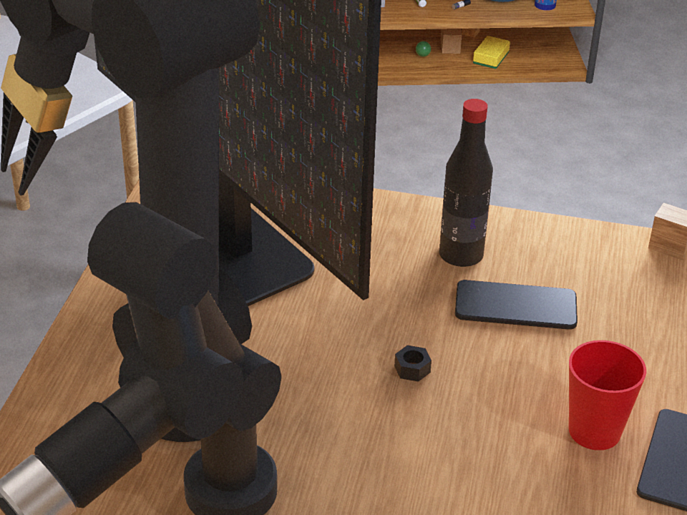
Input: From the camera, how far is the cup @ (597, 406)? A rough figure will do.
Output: around 1.4 m
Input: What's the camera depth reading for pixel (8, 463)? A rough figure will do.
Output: around 1.5 m
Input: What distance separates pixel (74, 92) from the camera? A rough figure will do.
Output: around 2.4 m
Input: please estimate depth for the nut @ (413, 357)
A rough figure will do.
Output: around 1.6 m
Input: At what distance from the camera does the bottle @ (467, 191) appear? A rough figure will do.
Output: around 1.7 m
